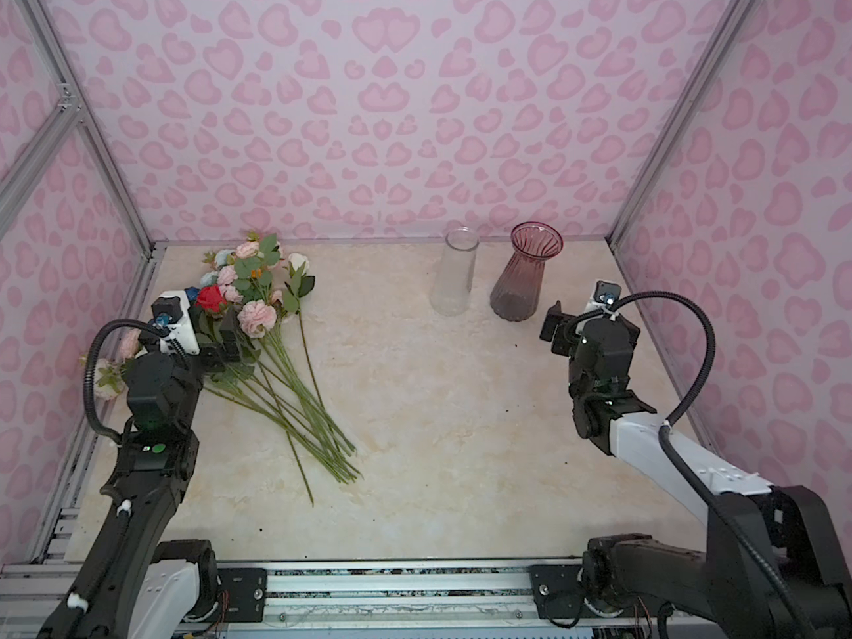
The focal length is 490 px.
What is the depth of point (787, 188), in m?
0.79
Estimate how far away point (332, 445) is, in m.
0.90
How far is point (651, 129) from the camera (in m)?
1.04
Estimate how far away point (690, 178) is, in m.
1.00
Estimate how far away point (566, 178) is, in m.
1.13
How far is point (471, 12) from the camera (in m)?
0.87
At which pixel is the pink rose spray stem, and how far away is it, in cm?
(267, 381), 96.7 cm
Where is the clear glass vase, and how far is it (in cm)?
(450, 292), 109.1 cm
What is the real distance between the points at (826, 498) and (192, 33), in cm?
127.5
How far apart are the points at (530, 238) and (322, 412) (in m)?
0.53
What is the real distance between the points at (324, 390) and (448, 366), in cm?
26.0
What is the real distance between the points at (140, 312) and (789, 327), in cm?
124.0
